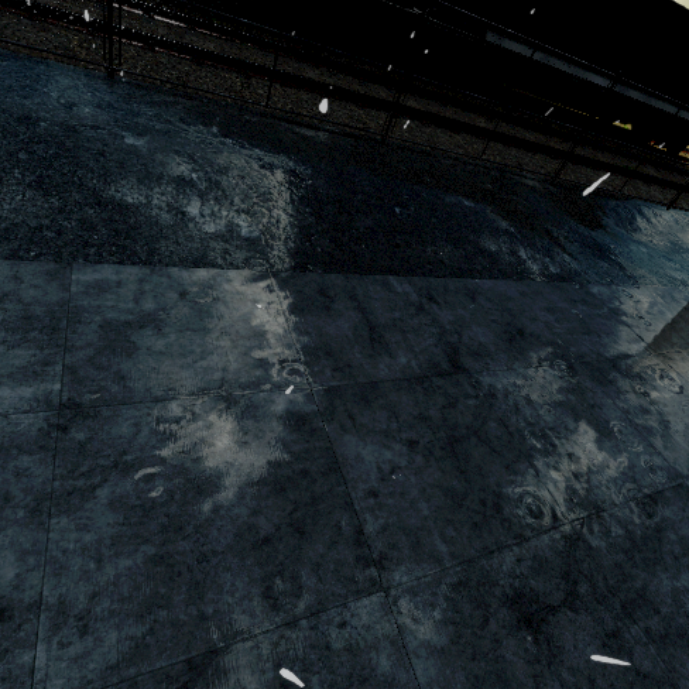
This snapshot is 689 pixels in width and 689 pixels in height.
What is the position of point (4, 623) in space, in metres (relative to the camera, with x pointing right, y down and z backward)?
(-1.23, 1.01, -1.80)

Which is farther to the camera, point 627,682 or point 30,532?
point 627,682

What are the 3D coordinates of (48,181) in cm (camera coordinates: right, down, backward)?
(-278, -155, -433)

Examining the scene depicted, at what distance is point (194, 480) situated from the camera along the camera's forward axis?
7.76ft

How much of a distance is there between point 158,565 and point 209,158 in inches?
180

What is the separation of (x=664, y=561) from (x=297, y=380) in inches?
103

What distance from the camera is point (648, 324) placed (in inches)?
209

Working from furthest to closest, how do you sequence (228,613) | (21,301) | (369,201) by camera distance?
(369,201) > (21,301) > (228,613)

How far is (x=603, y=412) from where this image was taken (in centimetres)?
377

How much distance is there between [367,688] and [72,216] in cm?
434

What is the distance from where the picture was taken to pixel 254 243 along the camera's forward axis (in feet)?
15.8

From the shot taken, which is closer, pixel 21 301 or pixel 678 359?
pixel 21 301

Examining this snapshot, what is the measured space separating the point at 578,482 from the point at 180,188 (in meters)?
4.62

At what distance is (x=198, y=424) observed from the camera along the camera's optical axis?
102 inches

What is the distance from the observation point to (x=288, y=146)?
20.5 feet

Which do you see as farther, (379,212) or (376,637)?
(379,212)

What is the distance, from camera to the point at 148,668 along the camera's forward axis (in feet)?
5.97

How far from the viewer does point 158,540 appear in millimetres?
2131

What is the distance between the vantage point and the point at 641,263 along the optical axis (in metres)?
8.28

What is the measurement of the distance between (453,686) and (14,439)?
229 centimetres

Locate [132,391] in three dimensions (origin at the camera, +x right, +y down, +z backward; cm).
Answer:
(-118, 25, -262)

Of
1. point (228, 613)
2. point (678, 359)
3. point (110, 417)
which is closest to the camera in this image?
point (228, 613)

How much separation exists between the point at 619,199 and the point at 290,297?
32.9 feet
